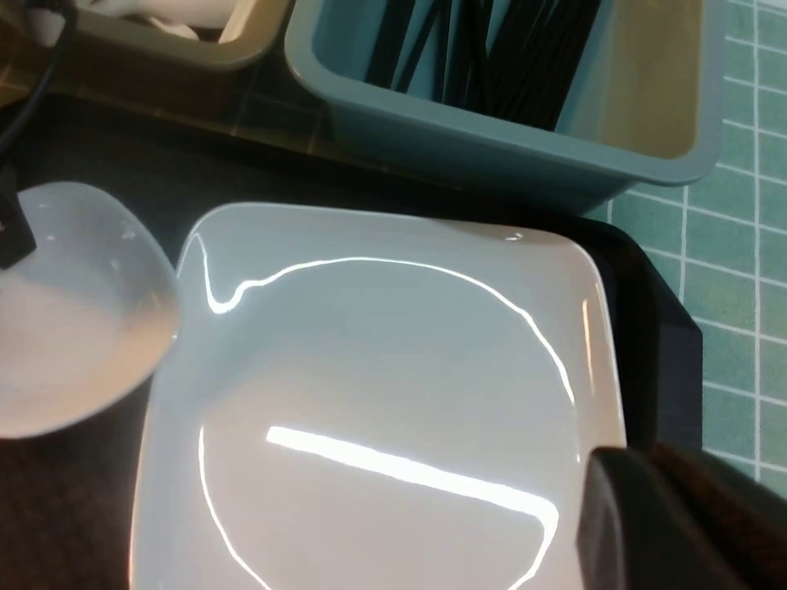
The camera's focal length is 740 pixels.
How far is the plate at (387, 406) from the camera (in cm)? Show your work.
Actual size ~ 24.1 cm
Edge pixels: (151, 397), (619, 397)
Apparent size = 619 - 151 = 468 px
Distance = focal length * actual size / apparent size = 740 * 24.1 / 468 = 38.1 cm
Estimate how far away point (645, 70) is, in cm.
47.4
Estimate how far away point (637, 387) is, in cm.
40.3
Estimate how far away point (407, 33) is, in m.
0.500
